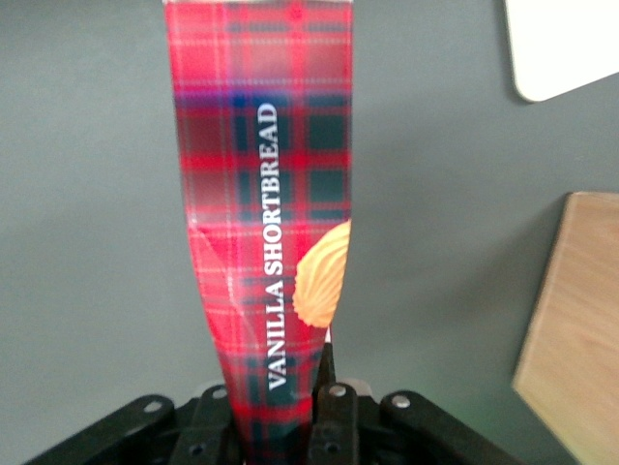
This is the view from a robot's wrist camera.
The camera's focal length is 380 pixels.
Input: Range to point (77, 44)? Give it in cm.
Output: The camera is 39.5 centimeters from point (77, 44).
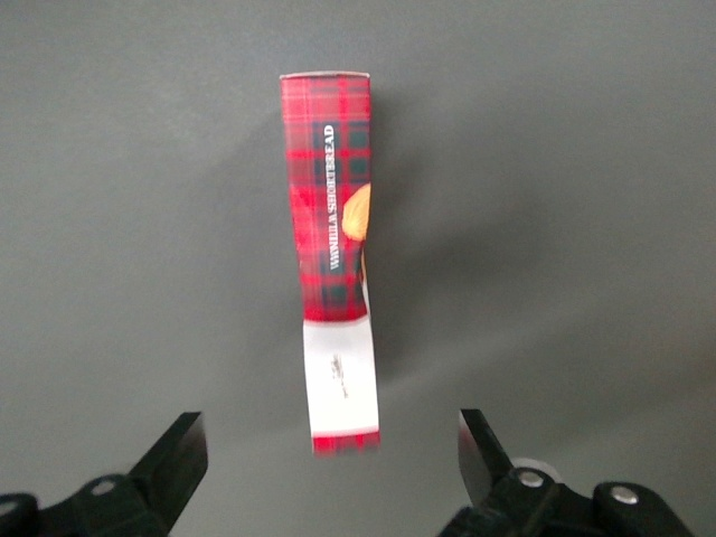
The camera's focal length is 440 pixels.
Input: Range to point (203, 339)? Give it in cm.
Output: The camera is 33.6 centimeters from point (203, 339).
